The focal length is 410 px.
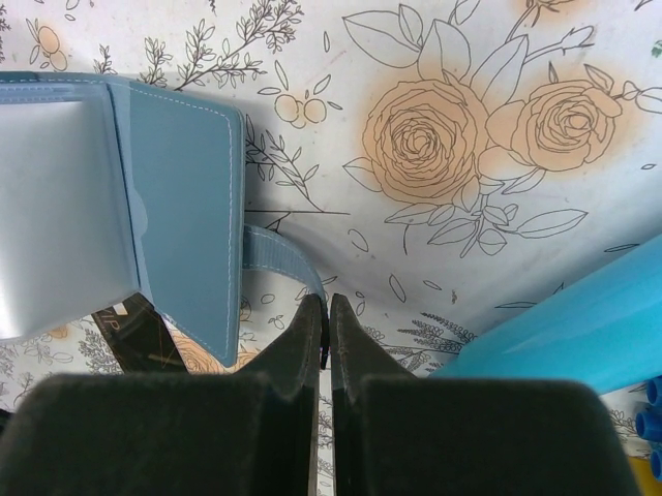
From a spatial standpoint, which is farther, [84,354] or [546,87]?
[84,354]

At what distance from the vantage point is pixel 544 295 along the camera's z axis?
14.2 centimetres

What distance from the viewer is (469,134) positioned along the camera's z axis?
126mm

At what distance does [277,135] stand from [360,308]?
0.076 metres

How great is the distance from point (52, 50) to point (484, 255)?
18.7 centimetres

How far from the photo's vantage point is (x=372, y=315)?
0.557 feet

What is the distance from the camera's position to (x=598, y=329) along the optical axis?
0.112 m

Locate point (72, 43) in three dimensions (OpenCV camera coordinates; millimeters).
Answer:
(-102, -82, 157)

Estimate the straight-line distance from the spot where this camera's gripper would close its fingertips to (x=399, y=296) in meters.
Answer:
0.031

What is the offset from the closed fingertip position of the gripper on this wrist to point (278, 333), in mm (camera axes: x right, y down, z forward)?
(-24, 19, 43)

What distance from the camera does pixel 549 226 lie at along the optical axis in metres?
0.131

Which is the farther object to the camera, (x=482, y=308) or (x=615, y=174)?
(x=482, y=308)

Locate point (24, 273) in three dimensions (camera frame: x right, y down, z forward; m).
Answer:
(-0.120, 0.008, 0.157)

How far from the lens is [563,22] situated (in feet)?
0.349

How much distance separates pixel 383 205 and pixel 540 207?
0.051 metres

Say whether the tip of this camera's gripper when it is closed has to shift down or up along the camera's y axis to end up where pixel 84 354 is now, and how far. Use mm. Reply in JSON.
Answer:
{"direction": "down", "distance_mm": 46}

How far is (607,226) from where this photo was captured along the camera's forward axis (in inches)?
4.92

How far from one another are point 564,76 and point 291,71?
83 millimetres

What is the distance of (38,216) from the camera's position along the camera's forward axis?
153 millimetres

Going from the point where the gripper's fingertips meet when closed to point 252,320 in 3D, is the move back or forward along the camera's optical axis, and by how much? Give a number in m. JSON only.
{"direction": "forward", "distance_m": 0.045}

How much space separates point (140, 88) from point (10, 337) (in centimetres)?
11.5

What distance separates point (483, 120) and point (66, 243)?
0.533 feet

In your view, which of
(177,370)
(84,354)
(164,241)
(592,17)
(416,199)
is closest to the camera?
(592,17)

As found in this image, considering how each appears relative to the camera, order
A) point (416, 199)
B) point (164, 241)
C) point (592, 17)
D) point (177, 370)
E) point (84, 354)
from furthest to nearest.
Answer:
point (84, 354) > point (177, 370) > point (164, 241) > point (416, 199) > point (592, 17)

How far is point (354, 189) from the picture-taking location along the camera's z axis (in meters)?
0.147

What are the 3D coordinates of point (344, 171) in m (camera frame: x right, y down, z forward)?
(0.005, -0.029, 0.145)
